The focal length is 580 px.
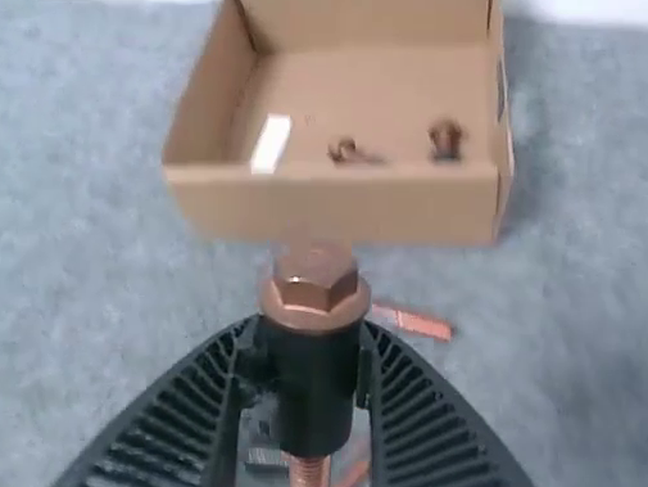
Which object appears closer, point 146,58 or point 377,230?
point 377,230

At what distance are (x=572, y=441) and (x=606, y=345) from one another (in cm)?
5.4

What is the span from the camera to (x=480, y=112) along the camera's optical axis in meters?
0.394

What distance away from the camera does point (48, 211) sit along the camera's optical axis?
1.383 feet

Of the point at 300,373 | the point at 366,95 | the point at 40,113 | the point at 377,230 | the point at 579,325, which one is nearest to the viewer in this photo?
the point at 300,373

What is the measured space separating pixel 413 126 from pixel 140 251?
0.664ft

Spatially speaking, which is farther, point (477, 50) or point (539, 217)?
point (477, 50)

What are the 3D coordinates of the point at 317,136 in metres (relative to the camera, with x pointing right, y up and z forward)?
(-0.005, 0.076, 0.409)

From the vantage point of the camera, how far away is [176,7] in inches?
21.04

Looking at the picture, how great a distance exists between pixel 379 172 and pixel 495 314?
4.01 inches

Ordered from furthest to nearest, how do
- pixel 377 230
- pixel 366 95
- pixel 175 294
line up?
pixel 366 95
pixel 175 294
pixel 377 230

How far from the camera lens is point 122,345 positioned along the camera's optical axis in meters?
0.350

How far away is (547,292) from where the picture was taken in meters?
0.316

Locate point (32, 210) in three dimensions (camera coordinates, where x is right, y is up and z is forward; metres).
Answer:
(-0.210, 0.024, 0.426)

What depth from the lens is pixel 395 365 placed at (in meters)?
0.112

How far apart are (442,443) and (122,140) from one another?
0.411 metres

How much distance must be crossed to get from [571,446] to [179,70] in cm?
39.6

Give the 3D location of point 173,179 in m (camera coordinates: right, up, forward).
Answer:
(-0.083, 0.036, 0.324)

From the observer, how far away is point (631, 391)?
28.0 cm

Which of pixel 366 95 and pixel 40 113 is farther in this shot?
pixel 40 113

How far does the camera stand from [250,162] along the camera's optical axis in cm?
40.6

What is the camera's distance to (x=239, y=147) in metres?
0.417

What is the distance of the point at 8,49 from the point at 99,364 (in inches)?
14.31
